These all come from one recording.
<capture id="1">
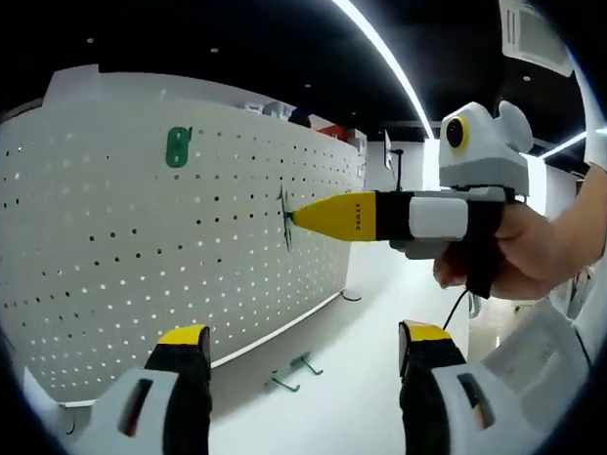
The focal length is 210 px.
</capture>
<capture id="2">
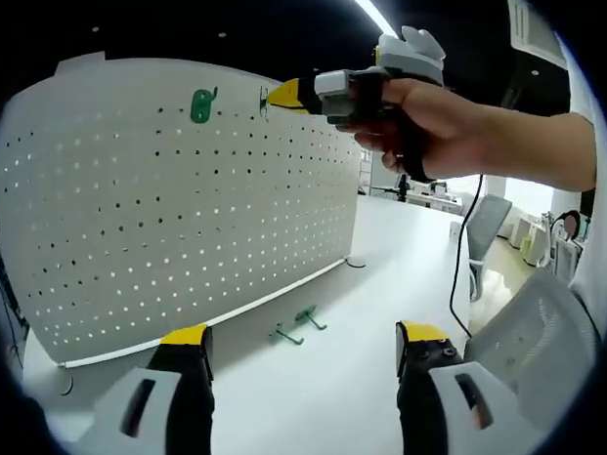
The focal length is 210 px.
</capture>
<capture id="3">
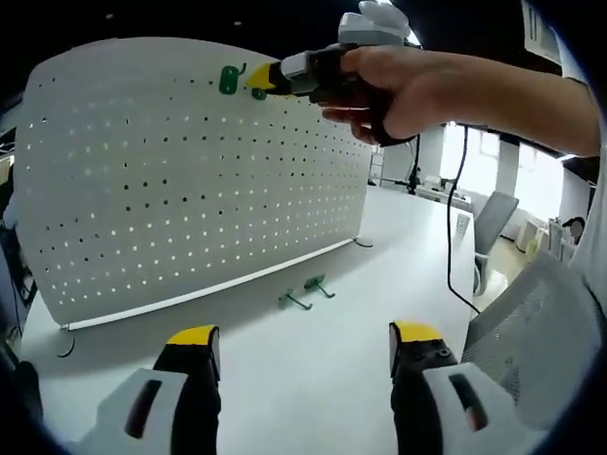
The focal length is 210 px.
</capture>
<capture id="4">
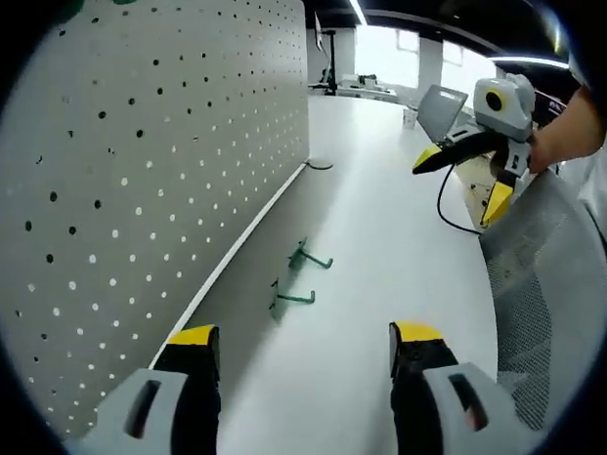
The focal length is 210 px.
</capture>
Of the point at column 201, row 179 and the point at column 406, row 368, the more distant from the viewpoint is the point at column 201, row 179.
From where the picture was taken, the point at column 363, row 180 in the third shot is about 51.8 cm away.
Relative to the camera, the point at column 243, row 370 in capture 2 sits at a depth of 21.1 cm.
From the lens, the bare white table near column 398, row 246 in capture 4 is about 25.5 cm away.
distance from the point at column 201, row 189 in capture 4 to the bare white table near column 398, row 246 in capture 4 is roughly 24.5 cm
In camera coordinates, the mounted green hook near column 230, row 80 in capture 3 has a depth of 21.4 cm.
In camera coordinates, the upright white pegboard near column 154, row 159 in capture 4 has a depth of 11.9 cm.
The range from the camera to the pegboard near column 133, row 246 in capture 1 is 15.9 cm.
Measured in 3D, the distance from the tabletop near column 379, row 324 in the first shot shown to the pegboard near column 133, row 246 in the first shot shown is 44.9 cm.
